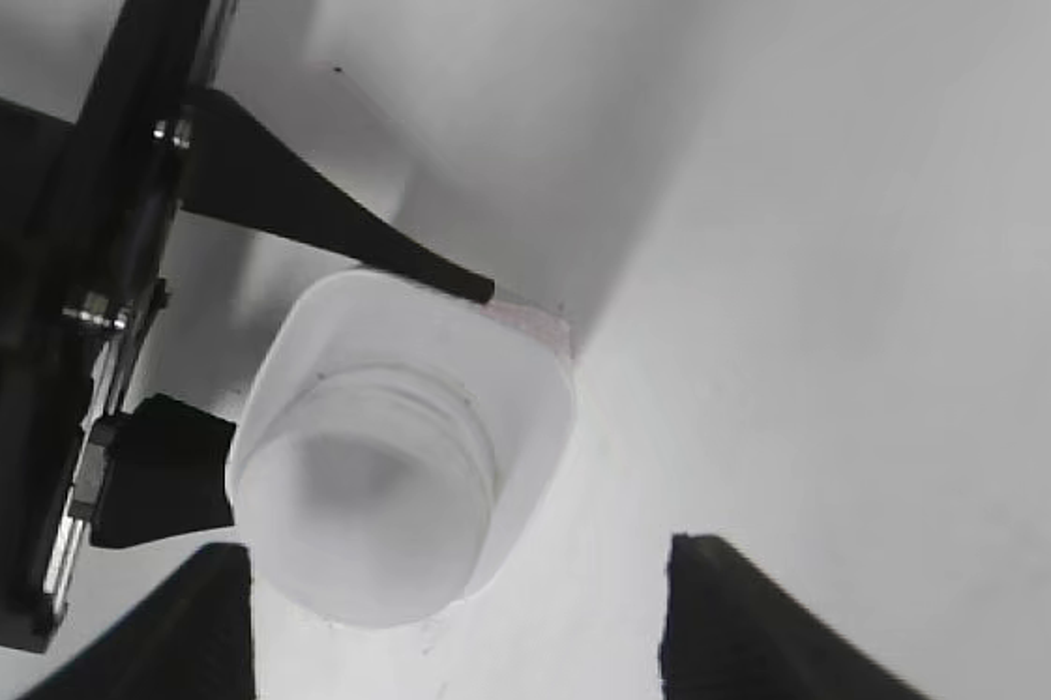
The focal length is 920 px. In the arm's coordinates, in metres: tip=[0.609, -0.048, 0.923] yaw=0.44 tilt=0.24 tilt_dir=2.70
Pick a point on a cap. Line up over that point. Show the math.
Cap: pixel (370, 511)
Where the gripper would land: (466, 586)
Gap right in the image ~ -0.013 m
Gap up in the image ~ 0.010 m
Image right, in the arm's axes = (cos(yaw), sin(yaw)) = (cos(0.44), sin(0.44)) = (0.905, 0.426)
Image up, in the arm's axes = (-sin(yaw), cos(yaw)) = (-0.426, 0.905)
Move = gap right * image right + gap up * image up = -0.013 * (0.905, 0.426) + 0.010 * (-0.426, 0.905) = (-0.016, 0.004) m
Goal = tip + move = (0.609, -0.048) + (-0.016, 0.004) = (0.593, -0.044) m
Length of the move = sqrt((-0.016)**2 + 0.004**2) = 0.016 m
Already lined up (within 0.02 m)? 0.016 < 0.02, so yes
